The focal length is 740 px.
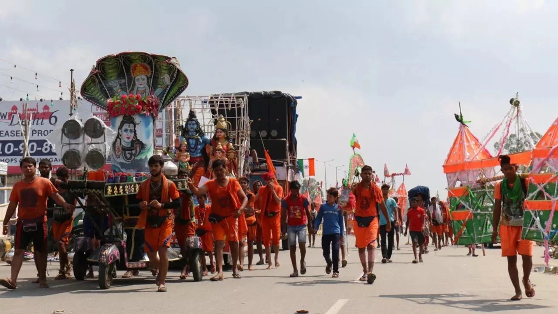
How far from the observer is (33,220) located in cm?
1116

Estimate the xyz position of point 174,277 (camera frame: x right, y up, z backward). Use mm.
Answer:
(-1920, -2199, -13547)

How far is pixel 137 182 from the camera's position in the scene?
37.6ft

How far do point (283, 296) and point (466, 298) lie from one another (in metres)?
2.47

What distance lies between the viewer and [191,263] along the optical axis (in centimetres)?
1238

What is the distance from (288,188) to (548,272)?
40.3 ft

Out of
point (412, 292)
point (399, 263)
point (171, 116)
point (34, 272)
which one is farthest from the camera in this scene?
point (171, 116)

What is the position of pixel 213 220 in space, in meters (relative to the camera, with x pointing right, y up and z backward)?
(-1.10, -1.08, -12.50)

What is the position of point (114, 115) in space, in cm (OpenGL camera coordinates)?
(-339, 85, -1523)

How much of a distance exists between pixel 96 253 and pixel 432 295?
5.12 m

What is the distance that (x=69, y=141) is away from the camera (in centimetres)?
1386

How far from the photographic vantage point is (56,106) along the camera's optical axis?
167ft

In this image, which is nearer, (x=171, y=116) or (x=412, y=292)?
(x=412, y=292)

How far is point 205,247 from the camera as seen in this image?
13766 millimetres

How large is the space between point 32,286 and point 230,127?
44.8 ft

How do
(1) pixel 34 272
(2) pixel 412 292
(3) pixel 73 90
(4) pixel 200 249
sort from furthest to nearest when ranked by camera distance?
(3) pixel 73 90 → (1) pixel 34 272 → (4) pixel 200 249 → (2) pixel 412 292

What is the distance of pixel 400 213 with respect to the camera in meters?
28.6

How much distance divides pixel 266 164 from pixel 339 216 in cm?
1057

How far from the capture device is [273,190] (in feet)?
49.7

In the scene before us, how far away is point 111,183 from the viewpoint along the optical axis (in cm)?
1139

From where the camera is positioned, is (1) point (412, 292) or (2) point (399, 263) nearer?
(1) point (412, 292)

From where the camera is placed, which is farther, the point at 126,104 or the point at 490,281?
the point at 126,104

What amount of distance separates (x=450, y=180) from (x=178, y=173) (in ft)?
24.4
